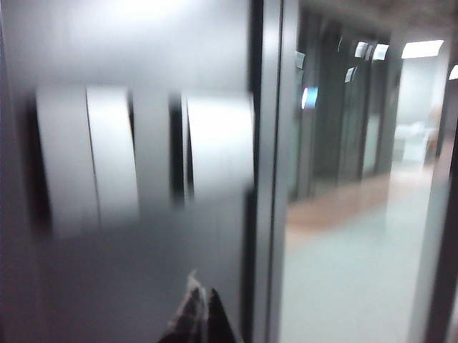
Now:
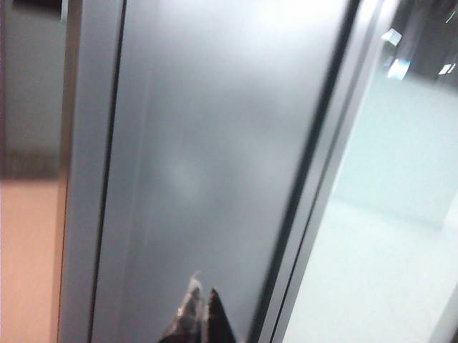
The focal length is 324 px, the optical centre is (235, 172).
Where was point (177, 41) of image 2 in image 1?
out of view
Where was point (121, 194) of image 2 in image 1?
out of view
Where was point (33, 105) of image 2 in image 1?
out of view
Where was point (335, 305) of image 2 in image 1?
out of view
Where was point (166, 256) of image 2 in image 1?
out of view
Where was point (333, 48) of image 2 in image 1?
[241, 320]
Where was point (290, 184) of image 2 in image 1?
out of view
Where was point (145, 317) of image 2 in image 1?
out of view
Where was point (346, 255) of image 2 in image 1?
out of view
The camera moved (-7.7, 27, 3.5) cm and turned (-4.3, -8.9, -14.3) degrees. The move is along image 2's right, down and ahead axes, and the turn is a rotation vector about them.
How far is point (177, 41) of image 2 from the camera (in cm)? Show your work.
In image 1: out of view, so can't triangulate
Estimated depth ≈ 24.8 cm
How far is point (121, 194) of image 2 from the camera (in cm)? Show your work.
In image 1: out of view, so can't triangulate
Estimated depth ≈ 27.3 cm
